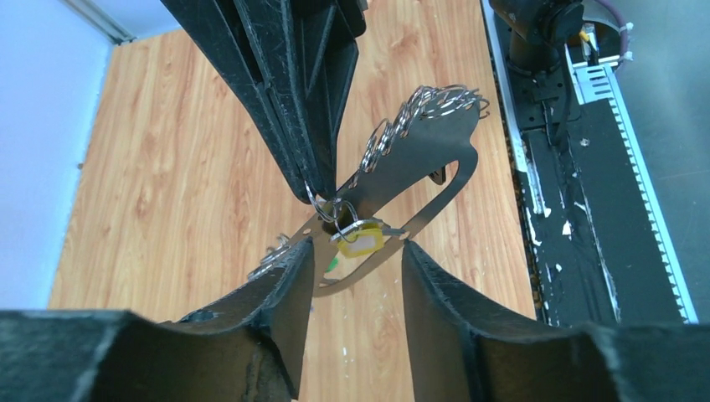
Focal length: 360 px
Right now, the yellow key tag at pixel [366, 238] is 0.4 in from the gripper tips.
